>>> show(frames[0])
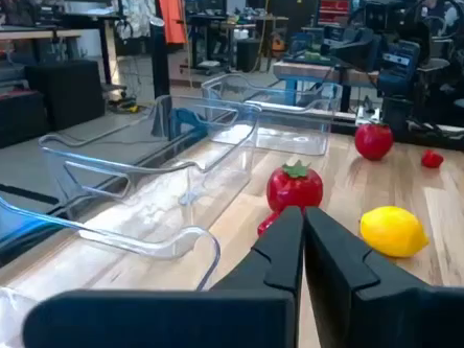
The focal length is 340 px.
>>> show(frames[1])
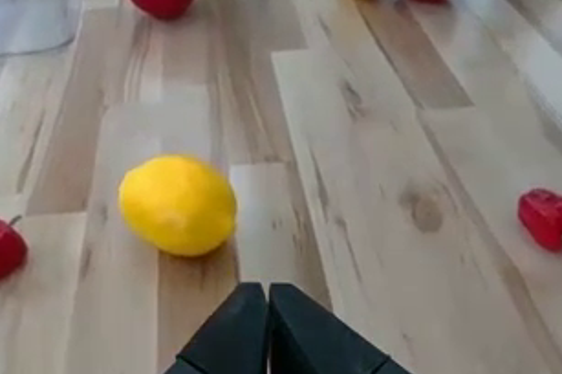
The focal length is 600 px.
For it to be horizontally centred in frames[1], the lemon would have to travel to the right.
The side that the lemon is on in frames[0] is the right.
